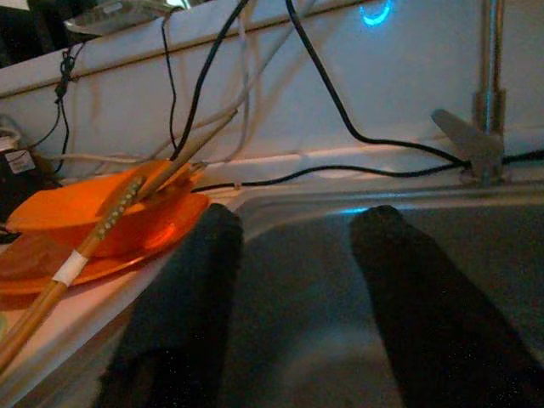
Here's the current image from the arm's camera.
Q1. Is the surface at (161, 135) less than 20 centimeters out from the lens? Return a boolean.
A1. False

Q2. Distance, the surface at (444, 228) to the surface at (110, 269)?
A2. 296 millimeters.

